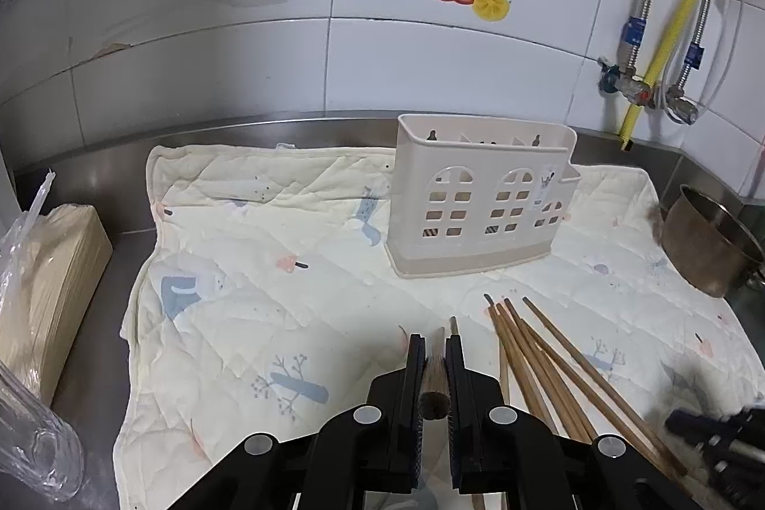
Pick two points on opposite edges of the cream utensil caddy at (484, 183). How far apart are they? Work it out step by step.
Physical span: about 15.8 cm
Edges: (478, 271), (489, 117)
Span in pixels = sqrt((489 - 478)^2 + (271 - 117)^2) = 154 px
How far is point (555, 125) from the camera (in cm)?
35.5
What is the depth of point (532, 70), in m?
0.397
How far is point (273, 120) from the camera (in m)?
0.326
